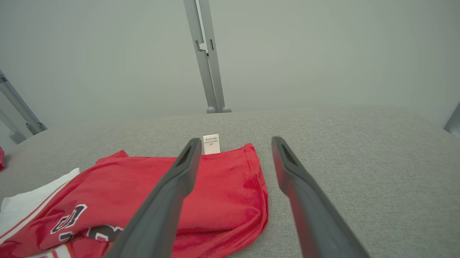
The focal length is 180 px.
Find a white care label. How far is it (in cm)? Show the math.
Location: (211, 144)
Edges: (210, 134), (212, 153)
Apparent size = sqrt((212 - 210)^2 + (153 - 134)^2) = 19 px
Real size ≈ 3.1 cm
Depth = focal length * real size / apparent size = 180 * 3.1 / 19 = 29.4 cm
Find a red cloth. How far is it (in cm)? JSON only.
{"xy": [99, 199], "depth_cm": 20.7}
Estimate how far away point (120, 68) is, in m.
0.719
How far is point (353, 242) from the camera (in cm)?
5.4
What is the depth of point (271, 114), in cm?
41.6
